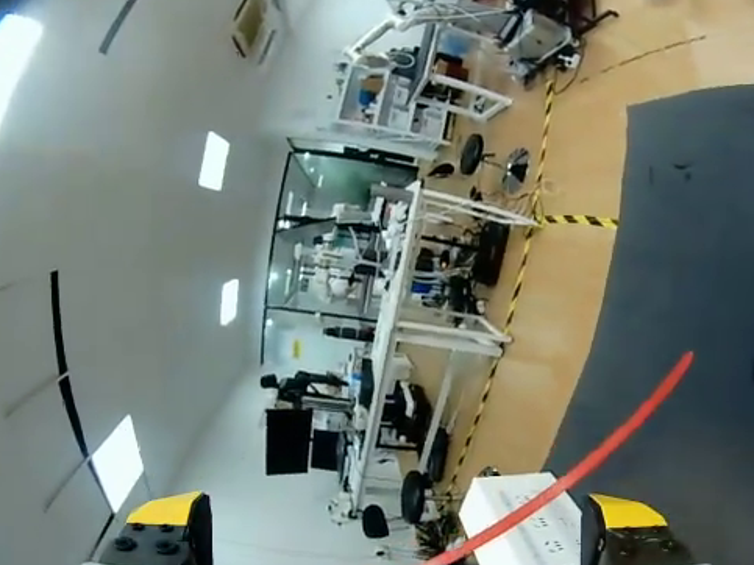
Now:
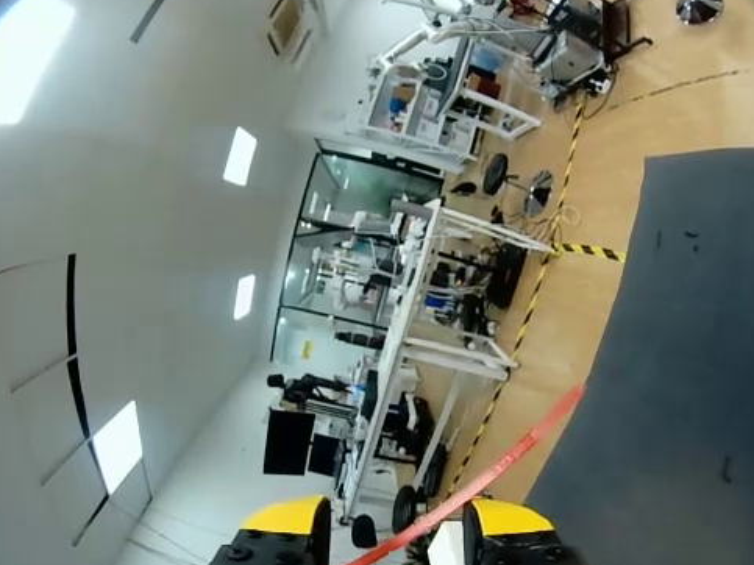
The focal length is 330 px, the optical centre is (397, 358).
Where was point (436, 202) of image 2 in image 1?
[416, 184]
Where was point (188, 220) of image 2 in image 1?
[167, 229]
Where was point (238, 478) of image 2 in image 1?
[241, 483]
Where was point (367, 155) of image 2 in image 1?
[340, 149]
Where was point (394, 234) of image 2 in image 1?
[375, 222]
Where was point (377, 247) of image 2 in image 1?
[358, 239]
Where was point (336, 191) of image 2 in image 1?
[311, 189]
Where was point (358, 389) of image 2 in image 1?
[354, 378]
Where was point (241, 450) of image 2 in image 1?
[241, 455]
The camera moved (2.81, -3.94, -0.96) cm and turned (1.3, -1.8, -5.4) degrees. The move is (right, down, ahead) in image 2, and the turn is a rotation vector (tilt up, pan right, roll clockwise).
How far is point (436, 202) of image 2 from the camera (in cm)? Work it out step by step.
In image 1: (416, 184)
Lens distortion: too large to triangulate
Estimated depth ≈ 150.4 cm
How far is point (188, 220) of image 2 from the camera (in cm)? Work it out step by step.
In image 1: (167, 229)
Lens distortion: too large to triangulate
Estimated depth ≈ 239.4 cm
